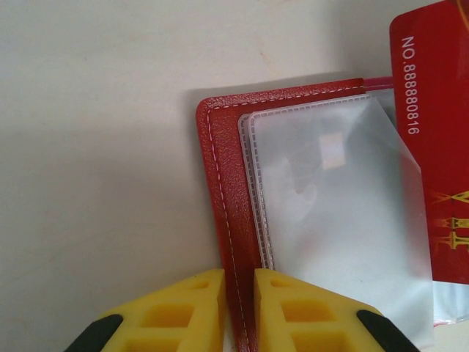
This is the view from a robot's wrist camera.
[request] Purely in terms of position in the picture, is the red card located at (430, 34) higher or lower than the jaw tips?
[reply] higher
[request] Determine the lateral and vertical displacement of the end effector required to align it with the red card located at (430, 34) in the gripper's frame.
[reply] right by 2 inches and up by 3 inches
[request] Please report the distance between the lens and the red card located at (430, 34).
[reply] about 3 inches
